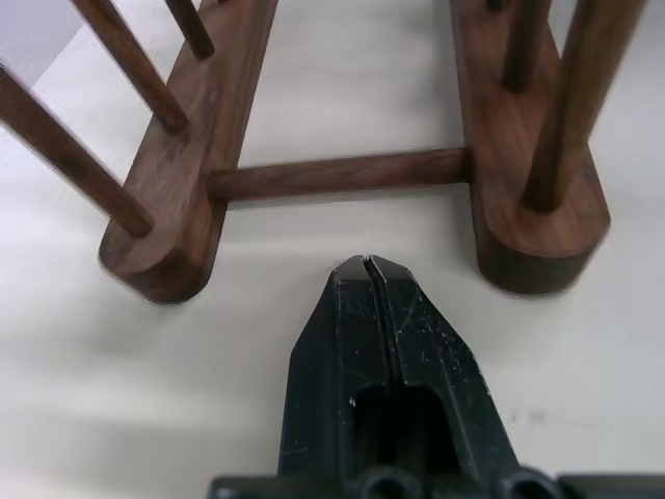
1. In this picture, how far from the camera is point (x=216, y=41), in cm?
14.7
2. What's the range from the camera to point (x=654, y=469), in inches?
3.0
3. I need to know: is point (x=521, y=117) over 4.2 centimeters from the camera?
Yes.
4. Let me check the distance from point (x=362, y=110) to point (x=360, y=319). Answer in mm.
84
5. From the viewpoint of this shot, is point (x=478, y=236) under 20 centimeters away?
Yes.
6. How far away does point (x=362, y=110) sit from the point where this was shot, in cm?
13.1
